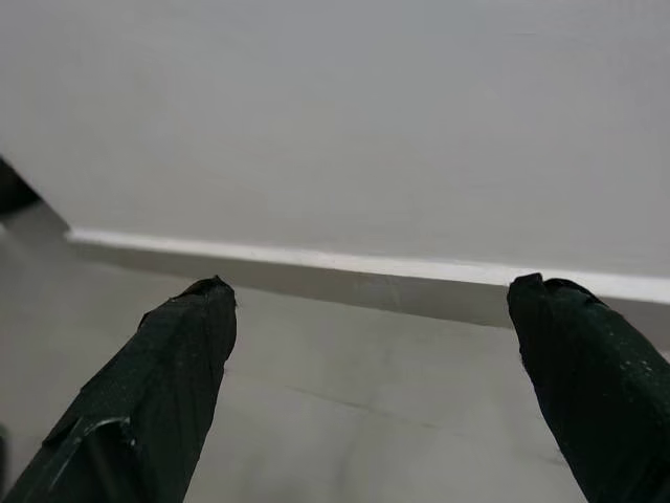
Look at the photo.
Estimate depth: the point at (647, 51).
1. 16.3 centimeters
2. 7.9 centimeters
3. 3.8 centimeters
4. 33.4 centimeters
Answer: 4.
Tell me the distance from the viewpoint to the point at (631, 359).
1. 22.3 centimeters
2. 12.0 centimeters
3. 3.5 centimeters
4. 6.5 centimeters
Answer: 4.
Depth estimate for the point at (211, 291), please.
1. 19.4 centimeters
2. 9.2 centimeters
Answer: 2.
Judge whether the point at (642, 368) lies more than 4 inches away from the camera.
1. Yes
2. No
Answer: 2.
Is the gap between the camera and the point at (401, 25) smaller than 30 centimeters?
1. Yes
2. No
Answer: 2.
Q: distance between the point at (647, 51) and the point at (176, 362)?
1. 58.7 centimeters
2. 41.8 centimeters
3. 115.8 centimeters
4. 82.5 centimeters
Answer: 2.
